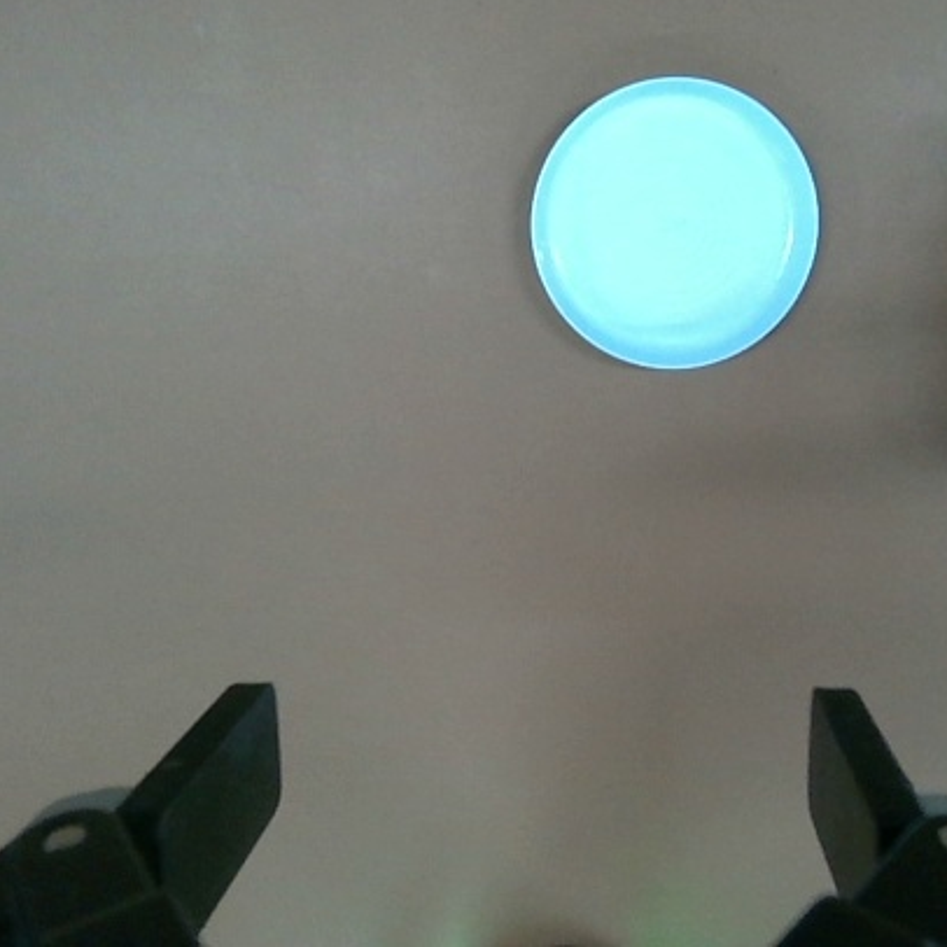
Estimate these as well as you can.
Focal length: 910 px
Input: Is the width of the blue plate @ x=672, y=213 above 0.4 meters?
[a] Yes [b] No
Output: b
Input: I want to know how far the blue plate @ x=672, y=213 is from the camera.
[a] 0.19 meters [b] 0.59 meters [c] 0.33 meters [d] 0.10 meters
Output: b
